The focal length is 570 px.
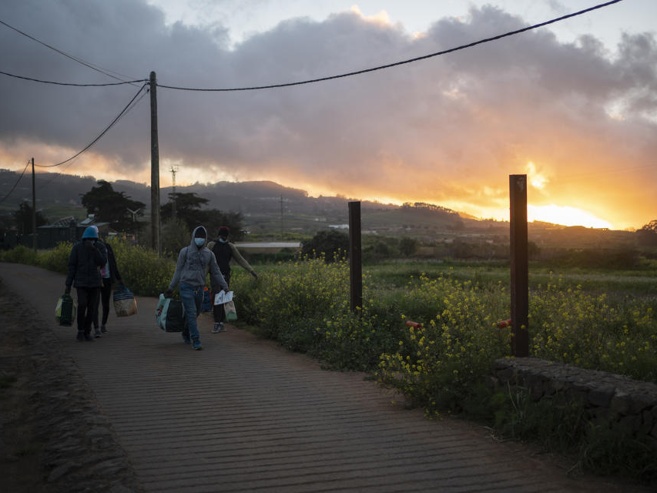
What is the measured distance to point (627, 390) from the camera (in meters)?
4.91

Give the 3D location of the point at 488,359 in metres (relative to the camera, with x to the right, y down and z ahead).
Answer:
(1.83, 1.29, 6.52)

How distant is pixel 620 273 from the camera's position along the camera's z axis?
49911 millimetres

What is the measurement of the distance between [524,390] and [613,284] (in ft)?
114

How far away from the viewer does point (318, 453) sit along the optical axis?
5.05 metres

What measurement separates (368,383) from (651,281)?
38410 millimetres

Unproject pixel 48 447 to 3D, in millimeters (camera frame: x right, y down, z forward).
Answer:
(-2523, 1813, 5063)

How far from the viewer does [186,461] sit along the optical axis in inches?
189

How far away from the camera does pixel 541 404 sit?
17.9 feet

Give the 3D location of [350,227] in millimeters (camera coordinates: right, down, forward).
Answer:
(419, -354, 10681)

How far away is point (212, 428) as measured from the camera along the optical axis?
5672 millimetres

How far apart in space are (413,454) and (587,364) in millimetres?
2618

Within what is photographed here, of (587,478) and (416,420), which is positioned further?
(416,420)

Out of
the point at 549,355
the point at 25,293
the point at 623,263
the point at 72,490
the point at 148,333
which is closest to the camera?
the point at 72,490

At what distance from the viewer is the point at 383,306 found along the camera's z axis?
431 inches

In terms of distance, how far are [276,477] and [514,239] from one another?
4.14m

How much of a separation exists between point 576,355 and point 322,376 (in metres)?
3.40

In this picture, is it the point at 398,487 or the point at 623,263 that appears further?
the point at 623,263

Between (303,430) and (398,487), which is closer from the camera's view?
(398,487)

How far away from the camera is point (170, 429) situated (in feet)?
18.4

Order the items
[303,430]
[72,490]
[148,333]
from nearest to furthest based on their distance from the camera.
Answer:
[72,490] → [303,430] → [148,333]

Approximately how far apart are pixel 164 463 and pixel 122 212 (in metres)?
72.0

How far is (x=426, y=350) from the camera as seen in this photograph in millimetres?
6967
